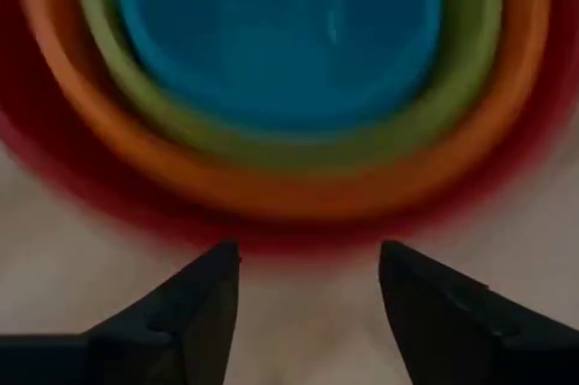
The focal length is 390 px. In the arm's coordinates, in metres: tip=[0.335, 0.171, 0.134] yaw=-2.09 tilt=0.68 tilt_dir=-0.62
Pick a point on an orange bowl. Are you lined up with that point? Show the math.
Orange bowl: at (258, 194)
Spot straight below the gripper: (280, 295)
Error right in the picture ≈ -0.016 m
Error up in the picture ≈ 0.030 m
Picture right, in the arm's axes = (cos(yaw), sin(yaw)) = (cos(-2.09), sin(-2.09)) = (-0.496, -0.868)
Picture up, in the arm's axes = (-sin(yaw), cos(yaw)) = (0.868, -0.496)
Move = error right * picture right + error up * picture up = -0.016 * (-0.496, -0.868) + 0.030 * (0.868, -0.496) = (0.034, -0.001) m
Target = tip + move = (0.335, 0.171) + (0.034, -0.001) = (0.369, 0.170) m
Distance to move = sqrt(0.034^2 + (-0.001)^2) = 0.034 m
Lined up (within 0.02 m)? 0.034 >= 0.02, so no
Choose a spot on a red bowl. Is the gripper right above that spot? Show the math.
Red bowl: at (21, 105)
Spot straight below the gripper: (280, 295)
Error right in the picture ≈ -0.105 m
Error up in the picture ≈ 0.060 m
Picture right, in the arm's axes = (cos(yaw), sin(yaw)) = (cos(-2.09), sin(-2.09)) = (-0.496, -0.868)
Picture up, in the arm's axes = (-sin(yaw), cos(yaw)) = (0.868, -0.496)
Move = error right * picture right + error up * picture up = -0.105 * (-0.496, -0.868) + 0.060 * (0.868, -0.496) = (0.104, 0.061) m
Target = tip + move = (0.335, 0.171) + (0.104, 0.061) = (0.439, 0.232) m
Distance to move = sqrt(0.104^2 + 0.061^2) = 0.121 m
Lined up (within 0.02 m)? 0.121 >= 0.02, so no
